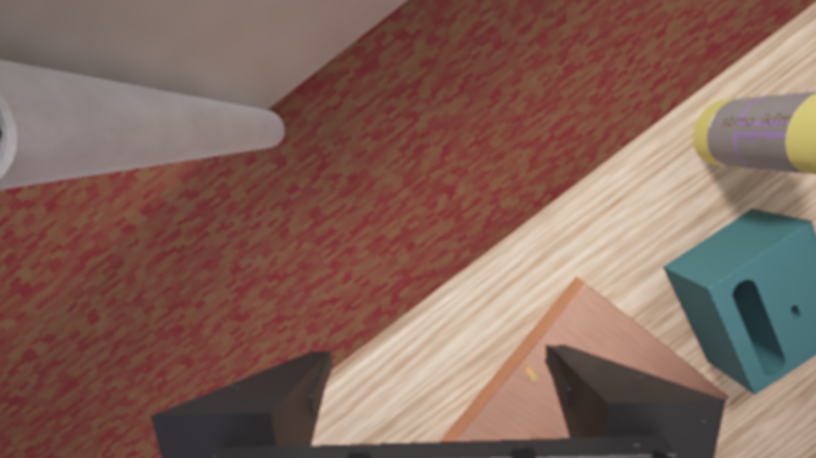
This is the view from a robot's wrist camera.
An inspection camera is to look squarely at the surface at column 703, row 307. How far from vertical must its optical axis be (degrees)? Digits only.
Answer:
90
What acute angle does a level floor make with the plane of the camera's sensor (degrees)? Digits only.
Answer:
14
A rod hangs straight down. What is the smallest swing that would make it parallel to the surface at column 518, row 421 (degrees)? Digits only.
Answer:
90
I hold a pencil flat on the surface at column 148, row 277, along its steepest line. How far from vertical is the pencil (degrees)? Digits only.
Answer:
90
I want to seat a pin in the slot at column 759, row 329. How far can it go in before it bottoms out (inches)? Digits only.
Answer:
1.3
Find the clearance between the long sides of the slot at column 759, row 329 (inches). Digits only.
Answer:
0.9
